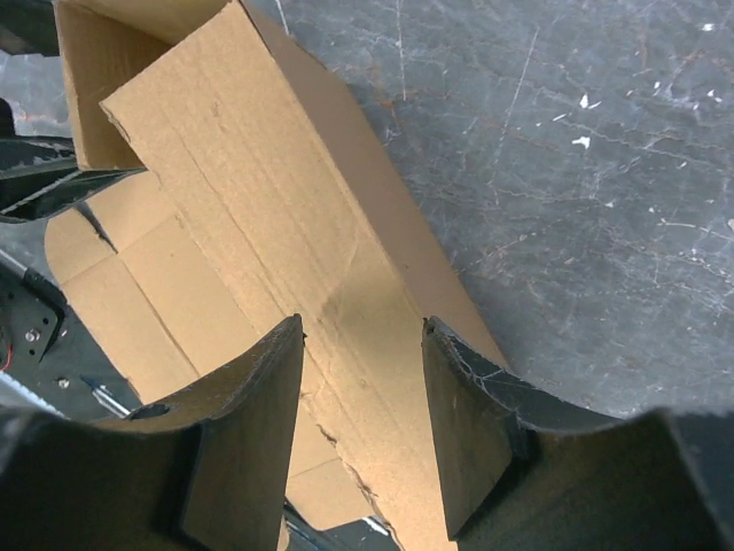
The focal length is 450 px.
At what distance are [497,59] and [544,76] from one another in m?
0.032

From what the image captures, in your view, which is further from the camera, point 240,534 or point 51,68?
point 51,68

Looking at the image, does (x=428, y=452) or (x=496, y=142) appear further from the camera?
(x=496, y=142)

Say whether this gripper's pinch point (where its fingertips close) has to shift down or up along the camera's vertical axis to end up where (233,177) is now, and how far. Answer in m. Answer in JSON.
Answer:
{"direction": "up", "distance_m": 0.051}

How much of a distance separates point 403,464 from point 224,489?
4.89 inches

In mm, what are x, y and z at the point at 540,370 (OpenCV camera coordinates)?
(133, 71, 340)

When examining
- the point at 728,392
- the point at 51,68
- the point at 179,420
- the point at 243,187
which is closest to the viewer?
the point at 179,420

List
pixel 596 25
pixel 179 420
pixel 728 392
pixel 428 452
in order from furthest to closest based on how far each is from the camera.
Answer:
pixel 728 392
pixel 596 25
pixel 428 452
pixel 179 420

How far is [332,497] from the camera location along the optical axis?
40.8 centimetres

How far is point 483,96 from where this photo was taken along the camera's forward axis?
0.977 feet

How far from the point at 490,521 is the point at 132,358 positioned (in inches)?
16.14

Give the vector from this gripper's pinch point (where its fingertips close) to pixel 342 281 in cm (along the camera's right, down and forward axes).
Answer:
(-0.7, -1.5, 1.0)

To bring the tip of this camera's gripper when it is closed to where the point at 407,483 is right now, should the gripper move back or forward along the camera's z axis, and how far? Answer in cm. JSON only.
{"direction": "forward", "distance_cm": 3.1}

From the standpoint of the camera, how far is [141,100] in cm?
15.0

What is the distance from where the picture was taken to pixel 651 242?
0.302 meters

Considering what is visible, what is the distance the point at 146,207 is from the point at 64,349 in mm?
172

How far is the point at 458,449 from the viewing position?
0.095m

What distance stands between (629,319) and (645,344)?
0.075 feet

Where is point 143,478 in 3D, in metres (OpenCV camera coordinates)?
(-0.025, 0.022, 0.050)

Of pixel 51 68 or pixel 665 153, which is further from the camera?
pixel 51 68

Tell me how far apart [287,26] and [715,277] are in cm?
33.9

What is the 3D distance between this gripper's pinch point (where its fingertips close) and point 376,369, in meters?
0.026

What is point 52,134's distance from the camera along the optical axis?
36.6 centimetres

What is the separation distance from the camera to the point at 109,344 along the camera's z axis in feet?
1.341

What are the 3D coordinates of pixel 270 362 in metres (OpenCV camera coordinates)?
(-0.022, 0.019, 0.102)

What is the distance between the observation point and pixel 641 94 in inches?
11.03

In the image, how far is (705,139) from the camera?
0.280 metres
